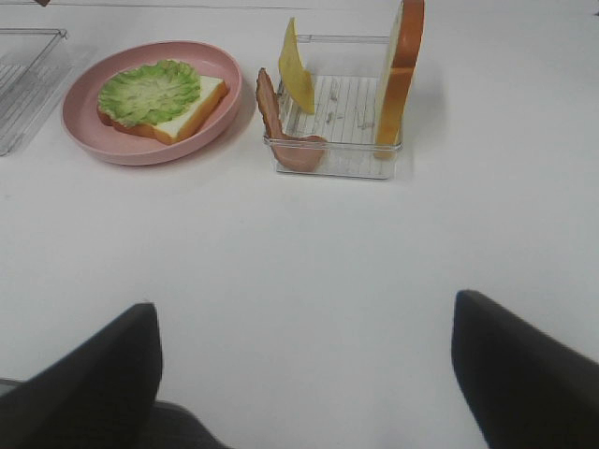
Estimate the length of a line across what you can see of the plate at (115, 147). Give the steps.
Real span ≈ 20.1 cm
Opposite edges: (65, 128), (241, 78)
Span in pixels = sqrt((241 - 65)^2 + (128 - 78)^2) = 183 px
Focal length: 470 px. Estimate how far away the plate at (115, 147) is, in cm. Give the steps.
Depth = focal length * real span / span in pixels = 470 * 20.1 / 183 = 51.6 cm
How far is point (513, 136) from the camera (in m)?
0.501
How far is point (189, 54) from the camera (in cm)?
60.1
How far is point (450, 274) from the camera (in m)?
0.399
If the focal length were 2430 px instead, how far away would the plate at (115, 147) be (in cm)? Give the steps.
Depth = focal length * real span / span in pixels = 2430 * 20.1 / 183 = 266.9 cm
